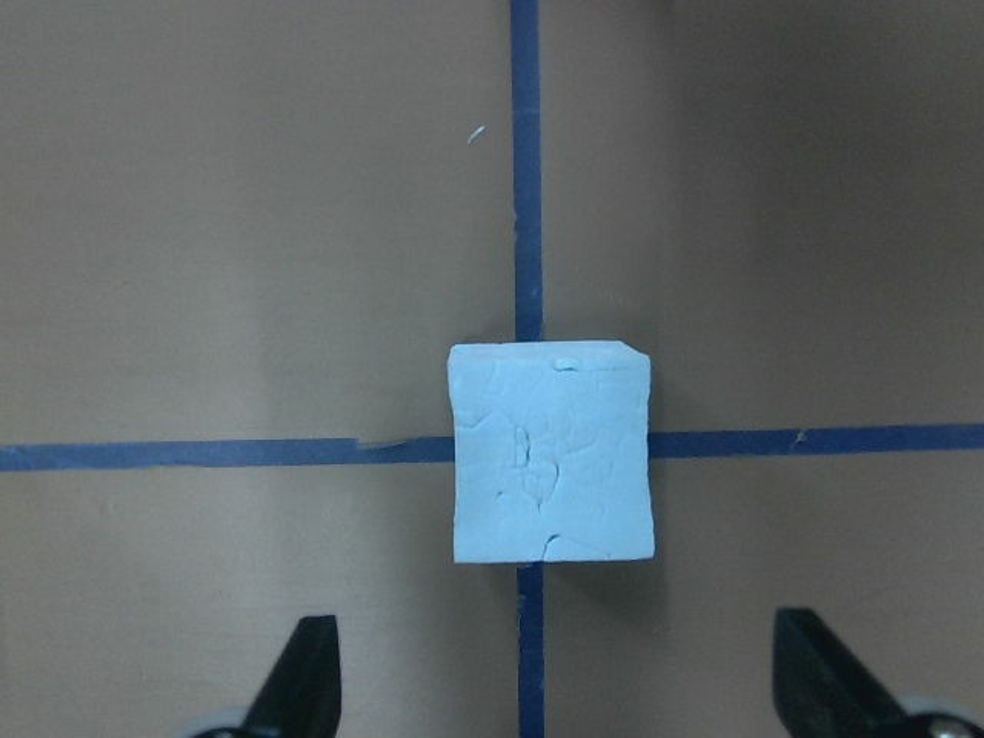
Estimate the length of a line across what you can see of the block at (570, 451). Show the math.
Physical size ≈ 5.5 cm
Edge pixels: (456, 454), (647, 449)
Size in the image = sqrt((647 - 456)^2 + (454 - 449)^2) = 191 px
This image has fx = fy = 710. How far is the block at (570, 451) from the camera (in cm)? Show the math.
Distance from the camera = focal length * physical size / size in the image = 710 * 5.5 / 191 = 20.4 cm
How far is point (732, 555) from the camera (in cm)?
27.2
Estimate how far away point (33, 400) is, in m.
0.26
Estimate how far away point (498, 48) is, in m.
0.25
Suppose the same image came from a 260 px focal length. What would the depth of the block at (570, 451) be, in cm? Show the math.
Distance from the camera = focal length * physical size / size in the image = 260 * 5.5 / 191 = 7.5 cm
